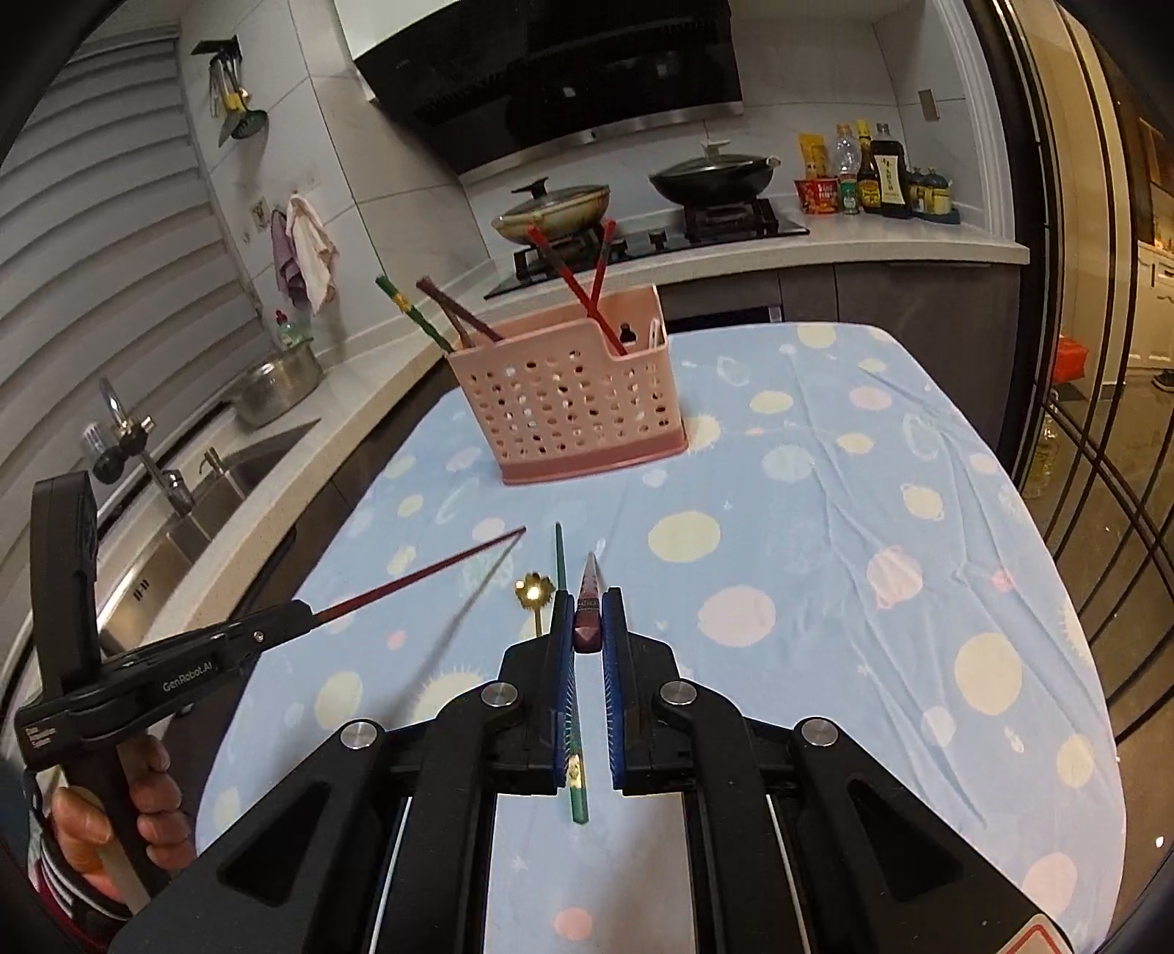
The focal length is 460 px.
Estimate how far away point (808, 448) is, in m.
0.363
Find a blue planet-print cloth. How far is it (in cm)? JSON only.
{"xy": [837, 555], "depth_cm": 27.3}
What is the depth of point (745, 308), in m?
0.821
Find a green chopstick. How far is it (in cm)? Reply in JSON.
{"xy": [425, 326], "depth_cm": 33.8}
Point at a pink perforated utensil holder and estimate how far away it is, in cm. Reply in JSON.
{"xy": [560, 409], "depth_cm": 38.7}
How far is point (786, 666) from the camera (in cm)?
22.9
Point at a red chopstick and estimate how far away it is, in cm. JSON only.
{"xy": [540, 240], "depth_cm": 28.6}
